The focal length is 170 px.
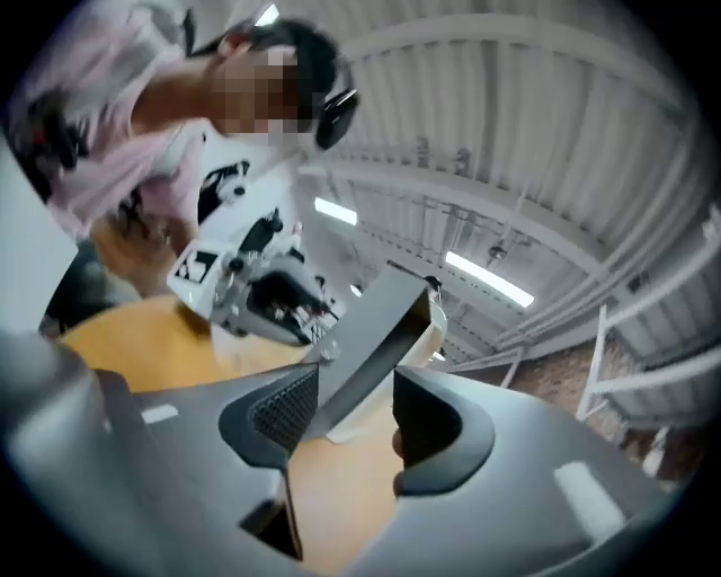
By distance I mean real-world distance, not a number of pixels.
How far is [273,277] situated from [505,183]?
229.3 centimetres

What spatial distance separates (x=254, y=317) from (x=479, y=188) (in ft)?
7.259

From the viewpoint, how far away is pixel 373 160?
7.521 ft

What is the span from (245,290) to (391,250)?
388.0 centimetres

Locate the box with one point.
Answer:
(377,327)

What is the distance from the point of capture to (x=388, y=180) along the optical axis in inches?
81.83

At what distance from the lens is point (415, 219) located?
8.992 feet

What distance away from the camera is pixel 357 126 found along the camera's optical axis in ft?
6.286

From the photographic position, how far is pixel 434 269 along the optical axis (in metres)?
3.320

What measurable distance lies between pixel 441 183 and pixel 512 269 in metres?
1.631

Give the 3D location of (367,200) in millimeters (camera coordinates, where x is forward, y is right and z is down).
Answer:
(3139, 187, -1635)

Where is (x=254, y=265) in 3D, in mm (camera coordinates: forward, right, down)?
(177, -119, -21)

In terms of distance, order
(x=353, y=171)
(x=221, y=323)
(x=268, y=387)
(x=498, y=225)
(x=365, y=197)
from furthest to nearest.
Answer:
(x=365, y=197) > (x=353, y=171) > (x=498, y=225) > (x=221, y=323) > (x=268, y=387)

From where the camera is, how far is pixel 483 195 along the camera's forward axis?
1.423 metres

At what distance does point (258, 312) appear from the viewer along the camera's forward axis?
154 mm

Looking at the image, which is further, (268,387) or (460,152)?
(460,152)

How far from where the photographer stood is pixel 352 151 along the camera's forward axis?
7.813ft

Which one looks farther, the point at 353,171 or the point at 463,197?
the point at 353,171
